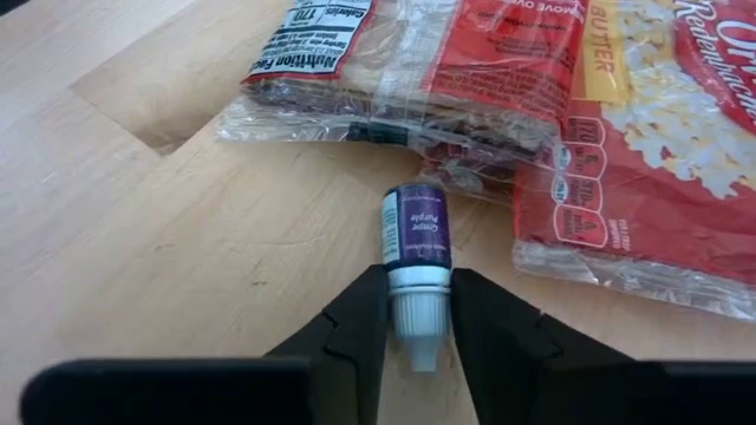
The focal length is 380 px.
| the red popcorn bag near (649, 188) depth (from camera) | 10.2 centimetres |
